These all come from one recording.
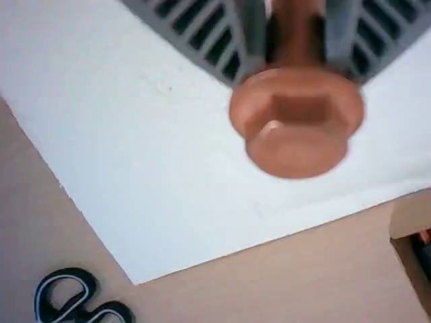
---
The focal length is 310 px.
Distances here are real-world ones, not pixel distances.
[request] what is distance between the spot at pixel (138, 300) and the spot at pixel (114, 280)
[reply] 3.3 cm.
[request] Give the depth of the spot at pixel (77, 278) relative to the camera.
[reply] 31.3 cm.
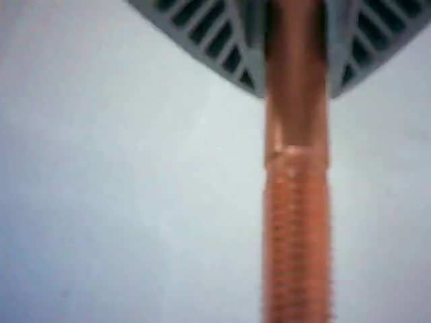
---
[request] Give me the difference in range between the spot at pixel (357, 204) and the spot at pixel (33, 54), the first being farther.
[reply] 3.2 cm.
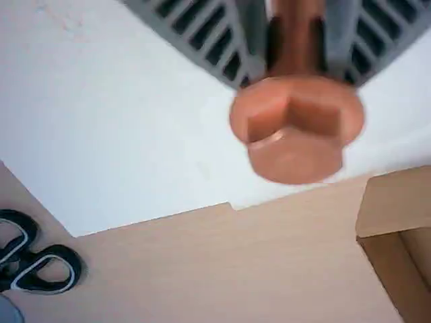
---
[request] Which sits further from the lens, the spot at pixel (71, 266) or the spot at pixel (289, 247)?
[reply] The spot at pixel (289, 247).
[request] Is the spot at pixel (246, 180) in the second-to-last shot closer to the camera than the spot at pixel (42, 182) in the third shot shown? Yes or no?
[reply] Yes.
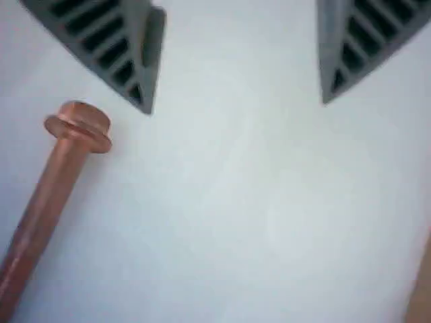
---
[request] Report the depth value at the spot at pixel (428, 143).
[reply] 19.0 cm.
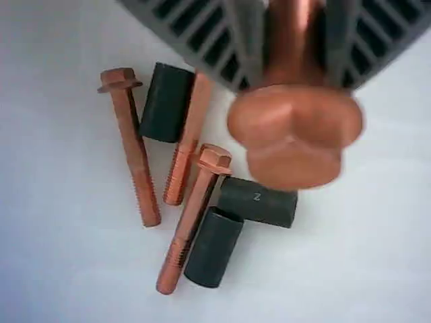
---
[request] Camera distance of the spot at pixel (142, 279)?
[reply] 28.9 cm.
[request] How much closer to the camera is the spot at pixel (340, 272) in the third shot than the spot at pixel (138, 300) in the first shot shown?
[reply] 4.6 cm.
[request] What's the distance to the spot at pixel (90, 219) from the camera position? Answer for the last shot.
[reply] 28.4 cm.
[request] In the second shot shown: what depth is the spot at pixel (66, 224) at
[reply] 19.2 cm.
